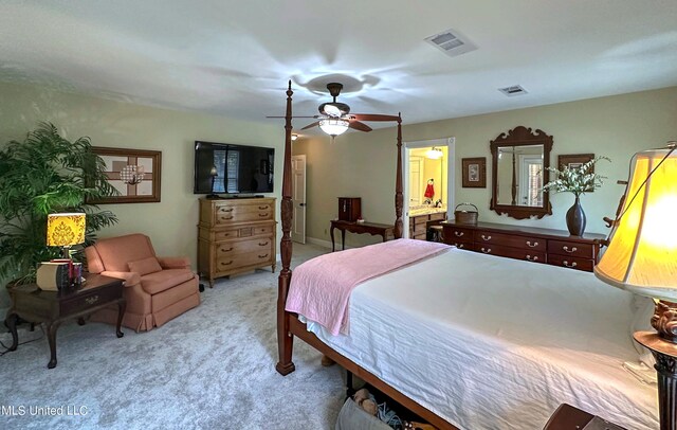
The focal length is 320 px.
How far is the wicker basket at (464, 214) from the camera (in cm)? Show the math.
Opposite edges: (453, 213), (478, 214)
Physical span ≈ 34.6 cm
Span in the image = √((478 - 453)² + (214 - 213)²) = 25 px
Distance = focal length · physical span / span in the image = 320 · 34.6 / 25 = 442.9 cm
